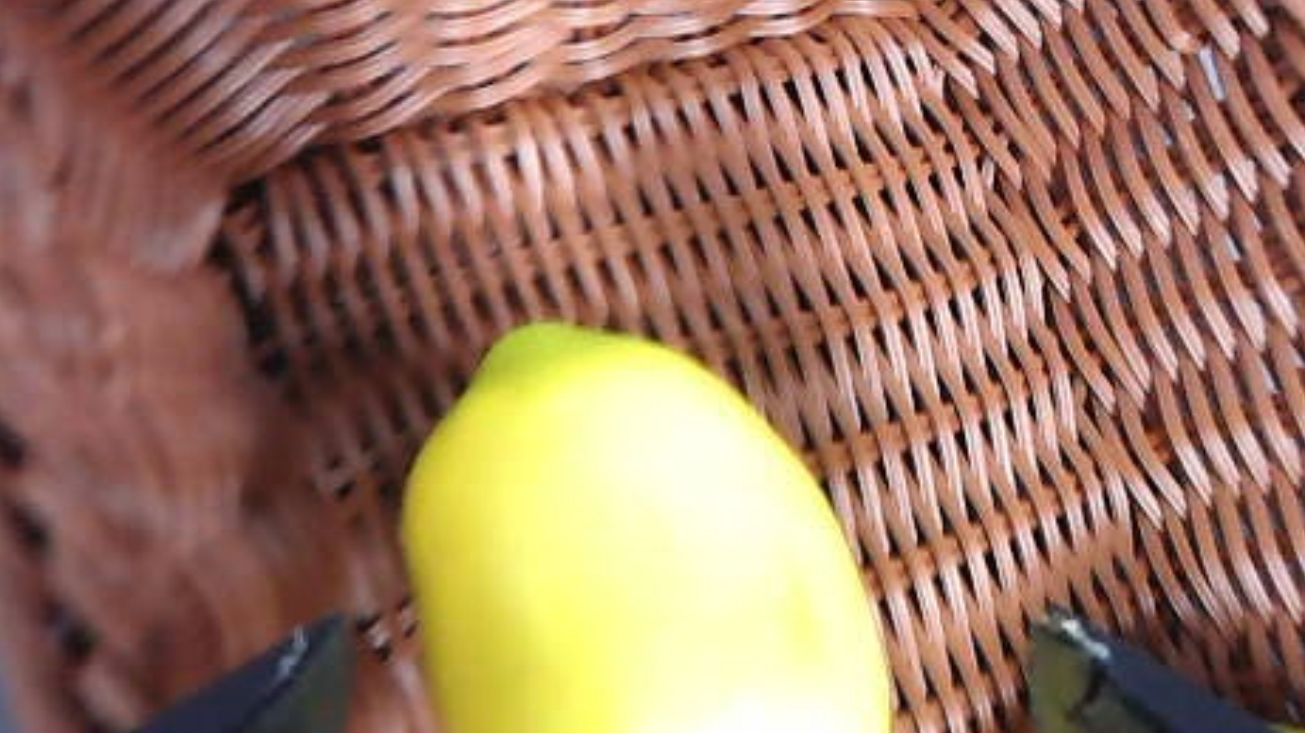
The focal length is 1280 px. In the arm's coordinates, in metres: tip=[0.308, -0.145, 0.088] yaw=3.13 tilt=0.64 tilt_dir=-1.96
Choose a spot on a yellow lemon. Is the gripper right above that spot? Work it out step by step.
Yellow lemon: pixel (649, 632)
Spot straight below the gripper: (660, 659)
Gap right in the image ≈ -0.001 m
Gap up in the image ≈ 0.003 m
Image right, in the arm's axes = (cos(yaw), sin(yaw)) = (cos(3.13), sin(3.13)) = (-1.000, 0.012)
Image up, in the arm's axes = (-sin(yaw), cos(yaw)) = (-0.012, -1.000)
Move = gap right × image right + gap up × image up = -0.001 × (-1.000, 0.012) + 0.003 × (-0.012, -1.000) = (0.001, -0.003) m
Goal = tip + move = (0.308, -0.145) + (0.001, -0.003) = (0.309, -0.148) m
Length of the move = √(0.001² + (-0.003)²) = 0.003 m
Lined up (within 0.02 m)? 0.003 < 0.02, so yes
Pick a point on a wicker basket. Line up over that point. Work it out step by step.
Wicker basket: pixel (958, 140)
Spot straight below the gripper: (660, 659)
Gap right in the image ≈ 0.068 m
Gap up in the image ≈ 0.094 m
Image right, in the arm's axes = (cos(yaw), sin(yaw)) = (cos(3.13), sin(3.13)) = (-1.000, 0.012)
Image up, in the arm's axes = (-sin(yaw), cos(yaw)) = (-0.012, -1.000)
Move = gap right × image right + gap up × image up = 0.068 × (-1.000, 0.012) + 0.094 × (-0.012, -1.000) = (-0.069, -0.093) m
Goal = tip + move = (0.308, -0.145) + (-0.069, -0.093) = (0.239, -0.238) m
Length of the move = √((-0.069)² + (-0.093)²) = 0.116 m
Lined up already (within 0.02 m)? 0.116 ≥ 0.02, so no
